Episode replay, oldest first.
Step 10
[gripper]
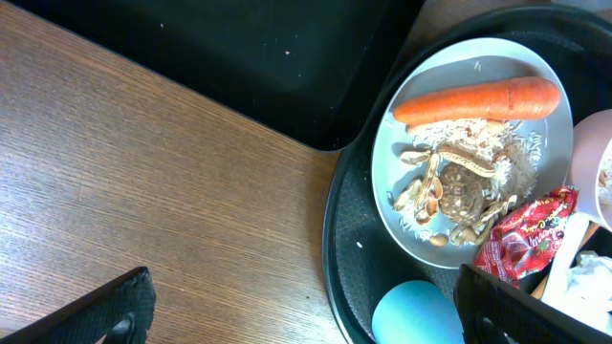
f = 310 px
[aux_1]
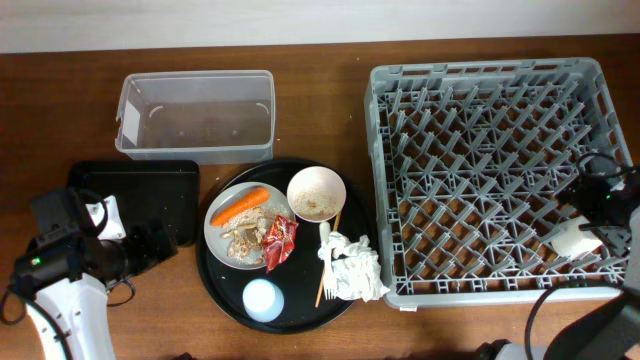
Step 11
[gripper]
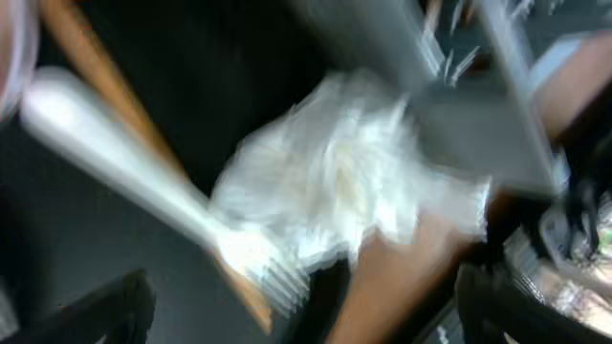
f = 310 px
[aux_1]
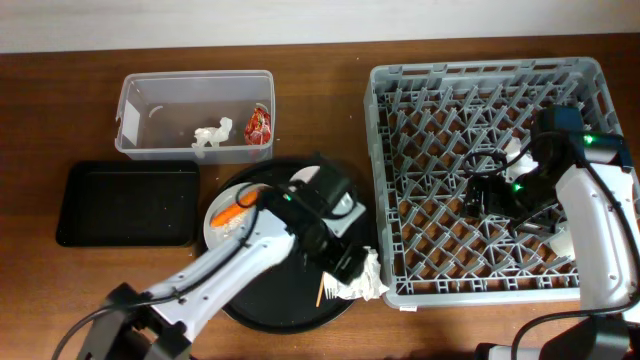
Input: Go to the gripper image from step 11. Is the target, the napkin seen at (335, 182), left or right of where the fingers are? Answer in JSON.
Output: {"answer": "right"}
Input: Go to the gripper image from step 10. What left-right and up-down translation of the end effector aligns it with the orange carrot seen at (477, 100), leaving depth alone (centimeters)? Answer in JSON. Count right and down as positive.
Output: {"right_cm": 12.8, "down_cm": -1.9}
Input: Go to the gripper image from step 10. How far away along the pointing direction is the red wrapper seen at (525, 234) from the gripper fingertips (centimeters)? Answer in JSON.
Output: {"answer_cm": 13.6}
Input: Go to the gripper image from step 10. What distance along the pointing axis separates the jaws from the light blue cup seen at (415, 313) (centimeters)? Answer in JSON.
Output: {"answer_cm": 10.5}
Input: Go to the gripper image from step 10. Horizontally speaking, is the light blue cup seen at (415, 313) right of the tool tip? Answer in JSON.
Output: {"answer": true}
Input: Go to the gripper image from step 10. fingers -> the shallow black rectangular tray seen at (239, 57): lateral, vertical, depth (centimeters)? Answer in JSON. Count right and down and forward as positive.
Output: {"right_cm": -4.6, "down_cm": -5.0, "forward_cm": 15.7}
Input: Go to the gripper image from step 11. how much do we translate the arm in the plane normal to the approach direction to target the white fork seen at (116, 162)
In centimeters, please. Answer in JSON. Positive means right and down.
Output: {"right_cm": -9.3, "down_cm": -1.0}
